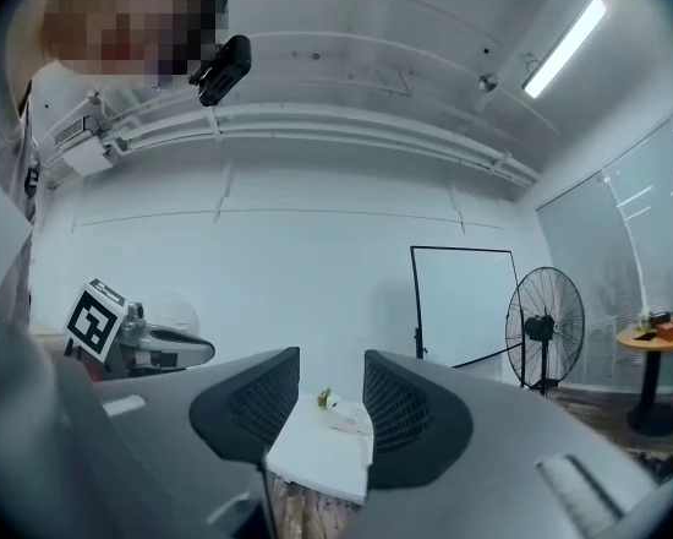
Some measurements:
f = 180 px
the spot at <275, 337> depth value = 1.29 m
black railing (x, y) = black railing not found
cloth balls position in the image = not in the image
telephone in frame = yes
